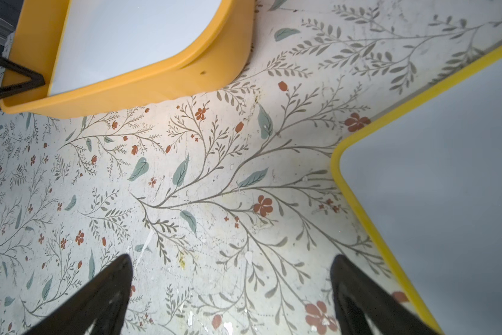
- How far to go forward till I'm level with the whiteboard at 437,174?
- 4.2 cm
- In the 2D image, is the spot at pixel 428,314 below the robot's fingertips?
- Yes
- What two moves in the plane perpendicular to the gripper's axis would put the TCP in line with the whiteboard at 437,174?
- Right 12.3 cm, up 2.2 cm
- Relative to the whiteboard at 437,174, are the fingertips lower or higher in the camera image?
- Lower
